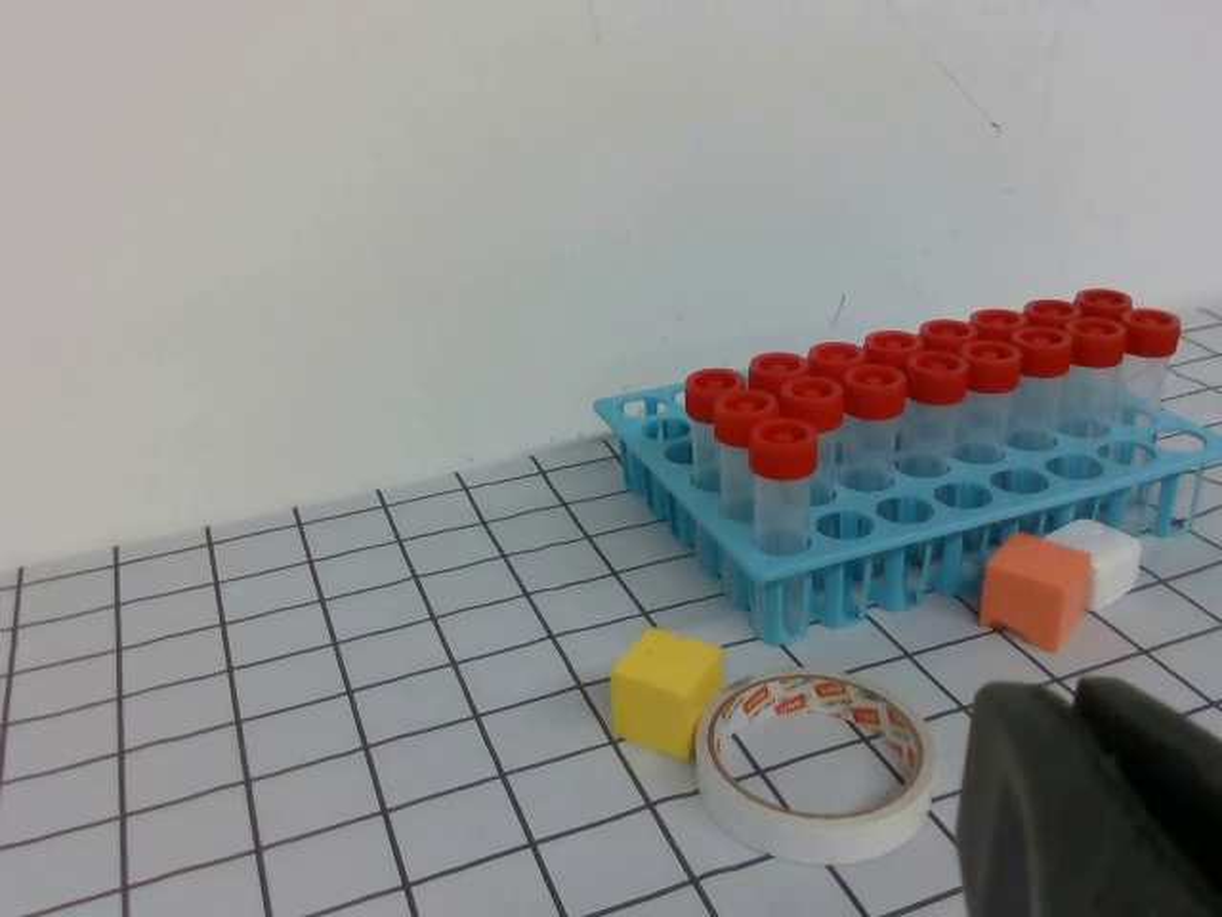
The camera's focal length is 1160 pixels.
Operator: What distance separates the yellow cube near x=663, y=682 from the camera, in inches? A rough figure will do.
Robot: The depth is 18 inches.
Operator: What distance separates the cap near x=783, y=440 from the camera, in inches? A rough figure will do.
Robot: The depth is 20 inches.
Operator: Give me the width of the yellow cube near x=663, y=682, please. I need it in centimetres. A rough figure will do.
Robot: The yellow cube near x=663, y=682: about 4 centimetres.
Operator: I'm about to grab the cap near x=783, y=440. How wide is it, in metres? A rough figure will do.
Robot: Somewhere near 0.03 metres.
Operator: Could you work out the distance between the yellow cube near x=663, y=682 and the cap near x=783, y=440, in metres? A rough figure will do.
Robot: Around 0.12 metres.
